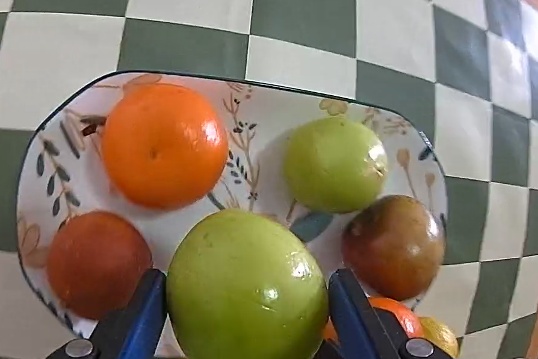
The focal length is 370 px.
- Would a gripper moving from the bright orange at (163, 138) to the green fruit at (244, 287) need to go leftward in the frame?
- no
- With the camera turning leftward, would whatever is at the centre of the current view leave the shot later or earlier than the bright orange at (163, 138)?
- earlier
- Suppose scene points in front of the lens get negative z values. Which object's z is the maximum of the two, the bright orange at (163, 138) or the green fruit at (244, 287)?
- the green fruit
